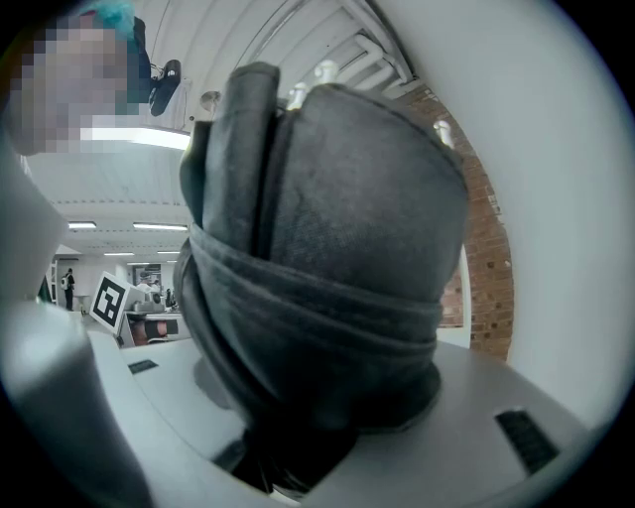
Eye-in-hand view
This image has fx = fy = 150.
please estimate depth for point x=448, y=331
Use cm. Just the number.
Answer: 62
